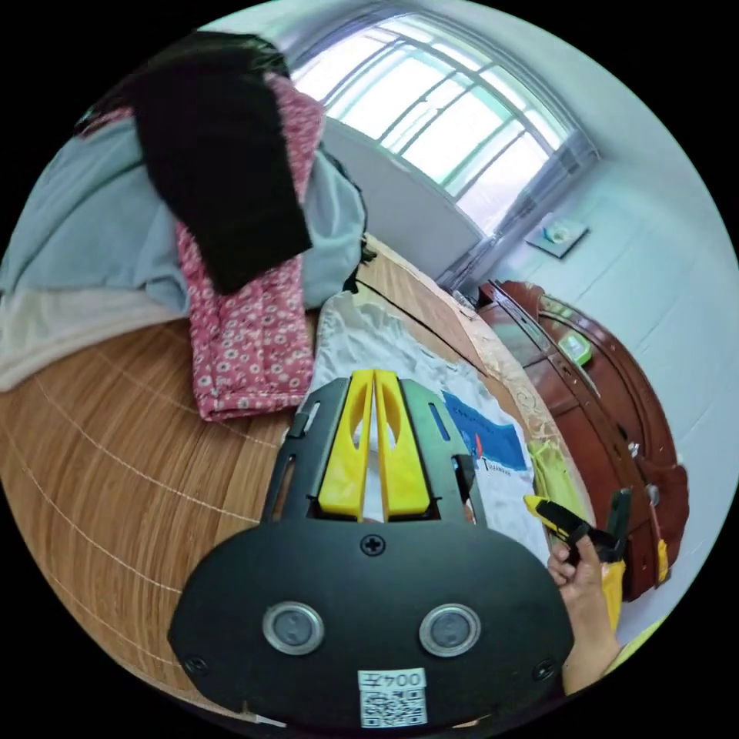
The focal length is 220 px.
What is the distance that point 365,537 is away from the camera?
0.155ft

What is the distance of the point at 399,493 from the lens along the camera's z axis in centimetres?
6.4

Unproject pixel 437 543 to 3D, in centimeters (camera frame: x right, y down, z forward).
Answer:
(1.7, 4.3, 4.5)

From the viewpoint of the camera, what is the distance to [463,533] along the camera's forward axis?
4.7 cm

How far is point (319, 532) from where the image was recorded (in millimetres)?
47

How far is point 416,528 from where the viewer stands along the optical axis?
1.93 inches

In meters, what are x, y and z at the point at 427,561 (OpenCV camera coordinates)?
(0.013, 0.046, 0.041)

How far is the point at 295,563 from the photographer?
0.04 m

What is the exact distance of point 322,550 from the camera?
0.04 meters

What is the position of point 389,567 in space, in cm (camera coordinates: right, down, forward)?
(0.4, 4.7, 4.0)

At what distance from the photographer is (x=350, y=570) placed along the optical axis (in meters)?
0.04

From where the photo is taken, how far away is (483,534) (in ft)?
0.15

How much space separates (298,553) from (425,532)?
0.110ft
